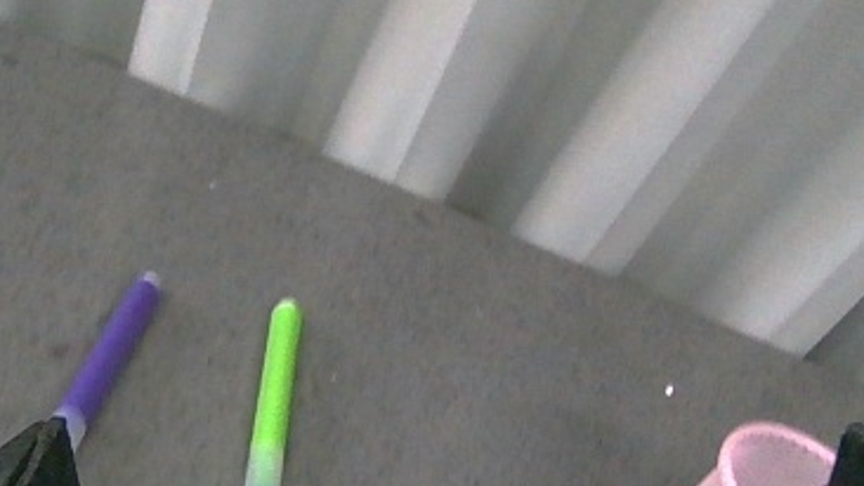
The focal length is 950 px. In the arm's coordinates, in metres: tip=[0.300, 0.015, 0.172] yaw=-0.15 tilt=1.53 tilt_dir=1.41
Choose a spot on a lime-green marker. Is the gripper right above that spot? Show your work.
Lime-green marker: at (272, 414)
Going straight down, the gripper lands: below the picture
Error right in the picture ≈ 0.029 m
Error up in the picture ≈ 0.248 m
Picture right, in the arm's axes = (cos(yaw), sin(yaw)) = (cos(-0.15), sin(-0.15)) = (0.989, -0.149)
Picture up, in the arm's axes = (-sin(yaw), cos(yaw)) = (0.149, 0.989)
Move = error right × picture right + error up × picture up = 0.029 × (0.989, -0.149) + 0.248 × (0.149, 0.989) = (0.066, 0.241) m
New position = tip + move = (0.300, 0.015) + (0.066, 0.241) = (0.366, 0.256) m
Length of the move = √(0.066² + 0.241²) = 0.250 m
Lined up (within 0.02 m)? 0.250 ≥ 0.02, so no
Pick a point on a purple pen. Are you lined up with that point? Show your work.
Purple pen: at (131, 319)
Going straight down, the gripper lands: below the picture
Error right in the picture ≈ -0.043 m
Error up in the picture ≈ 0.287 m
Picture right, in the arm's axes = (cos(yaw), sin(yaw)) = (cos(-0.15), sin(-0.15)) = (0.989, -0.149)
Picture up, in the arm's axes = (-sin(yaw), cos(yaw)) = (0.149, 0.989)
Move = error right × picture right + error up × picture up = -0.043 × (0.989, -0.149) + 0.287 × (0.149, 0.989) = (0.000, 0.290) m
New position = tip + move = (0.300, 0.015) + (0.000, 0.290) = (0.300, 0.305) m
Length of the move = √(0.000² + 0.290²) = 0.290 m
Lined up (within 0.02 m)? 0.290 ≥ 0.02, so no
